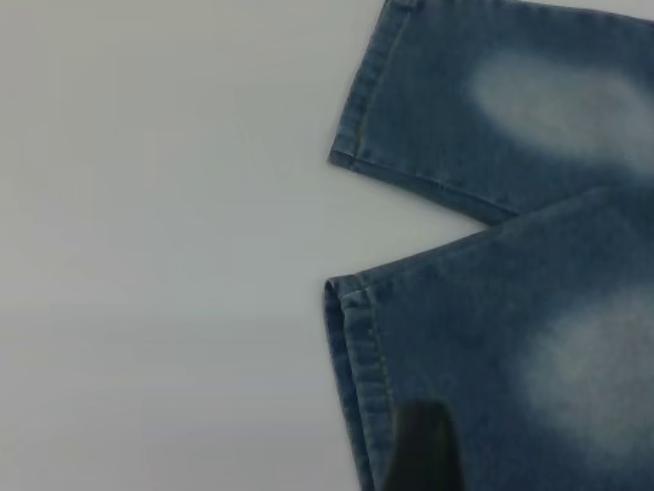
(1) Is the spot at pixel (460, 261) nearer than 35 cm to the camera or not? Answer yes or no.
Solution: no
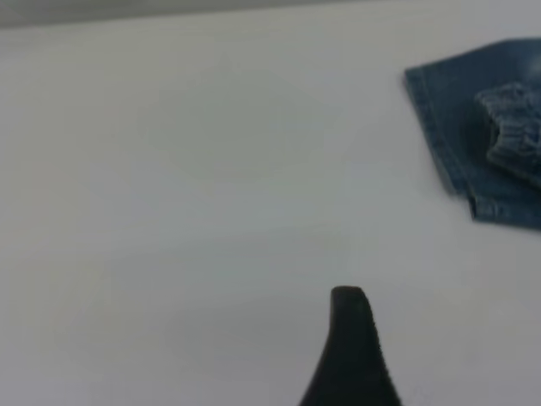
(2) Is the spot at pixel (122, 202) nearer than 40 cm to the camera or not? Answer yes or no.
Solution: no
